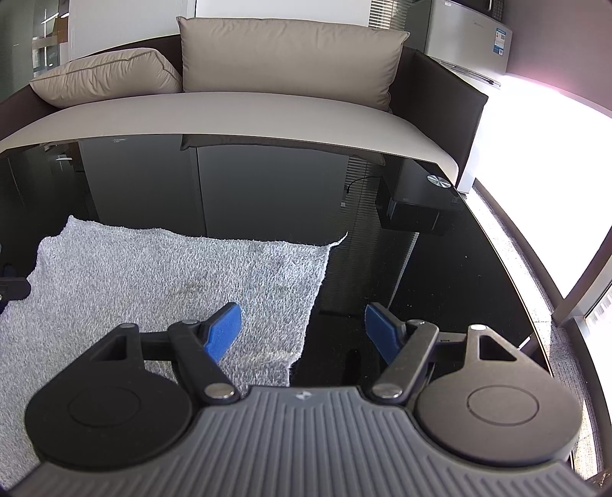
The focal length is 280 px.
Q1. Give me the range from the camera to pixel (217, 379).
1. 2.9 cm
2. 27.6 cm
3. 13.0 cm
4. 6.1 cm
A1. 4. 6.1 cm

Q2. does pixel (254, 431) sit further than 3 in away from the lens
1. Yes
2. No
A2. 2. No

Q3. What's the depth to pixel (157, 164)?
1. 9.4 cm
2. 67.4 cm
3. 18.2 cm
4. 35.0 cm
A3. 4. 35.0 cm

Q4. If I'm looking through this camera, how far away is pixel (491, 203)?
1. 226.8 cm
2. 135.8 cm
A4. 2. 135.8 cm

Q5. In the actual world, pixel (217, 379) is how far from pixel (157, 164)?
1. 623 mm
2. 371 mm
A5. 2. 371 mm

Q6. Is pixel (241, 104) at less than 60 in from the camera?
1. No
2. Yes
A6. 2. Yes

